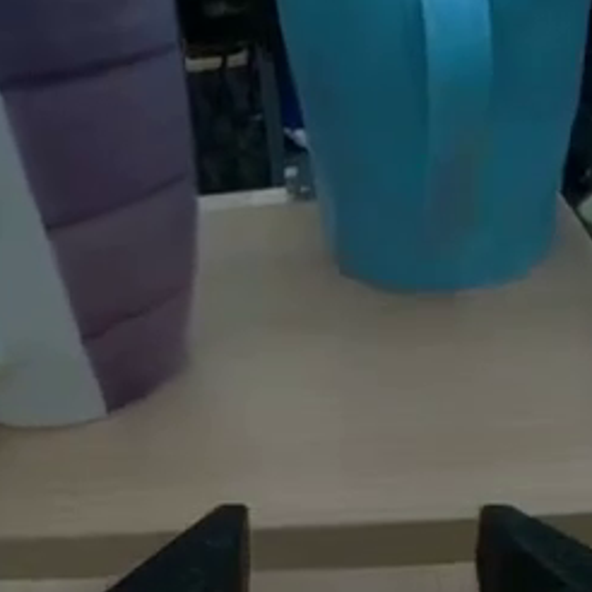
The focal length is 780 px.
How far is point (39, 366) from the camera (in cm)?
17.1
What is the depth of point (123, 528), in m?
0.155
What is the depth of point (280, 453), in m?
0.170
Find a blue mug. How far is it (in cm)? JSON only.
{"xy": [436, 54], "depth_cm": 17.3}
